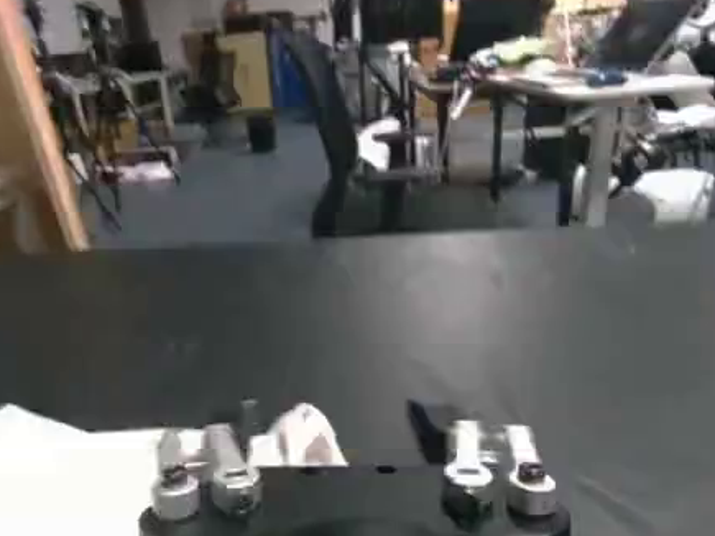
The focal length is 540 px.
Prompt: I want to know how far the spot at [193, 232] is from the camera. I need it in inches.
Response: 127.6 inches

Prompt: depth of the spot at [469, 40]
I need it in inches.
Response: 134.4 inches

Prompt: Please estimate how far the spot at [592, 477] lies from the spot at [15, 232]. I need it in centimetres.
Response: 123.4 centimetres

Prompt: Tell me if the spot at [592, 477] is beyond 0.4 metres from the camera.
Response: no

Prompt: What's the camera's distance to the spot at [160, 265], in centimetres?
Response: 51.5 centimetres

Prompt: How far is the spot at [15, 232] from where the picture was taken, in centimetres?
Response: 111.6 centimetres

